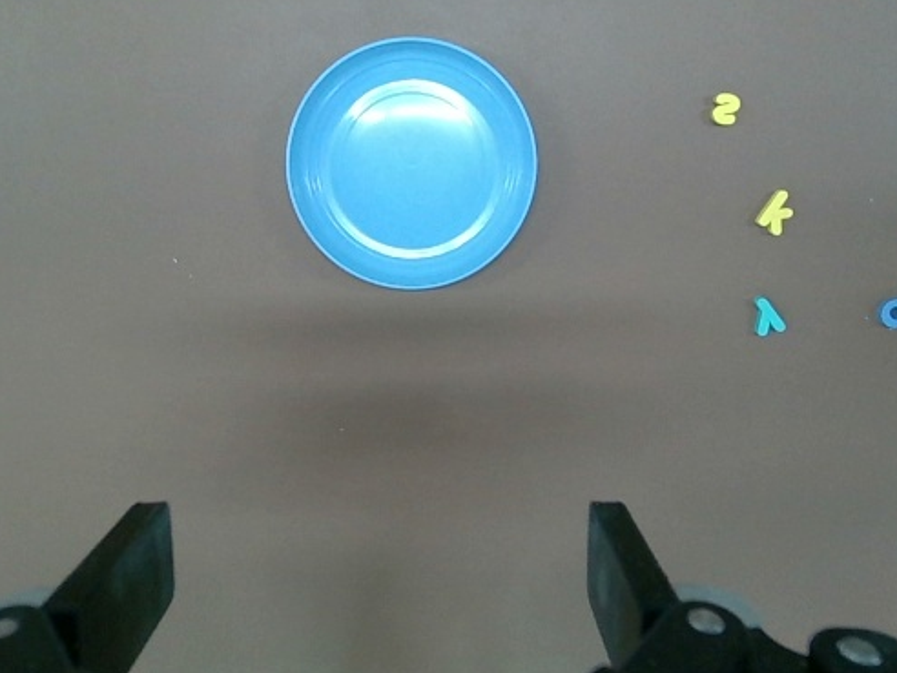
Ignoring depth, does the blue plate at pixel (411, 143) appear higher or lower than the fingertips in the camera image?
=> higher
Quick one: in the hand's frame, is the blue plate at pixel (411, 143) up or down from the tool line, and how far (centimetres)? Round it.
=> 11 centimetres up
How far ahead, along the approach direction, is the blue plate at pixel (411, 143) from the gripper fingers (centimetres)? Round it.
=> 42 centimetres
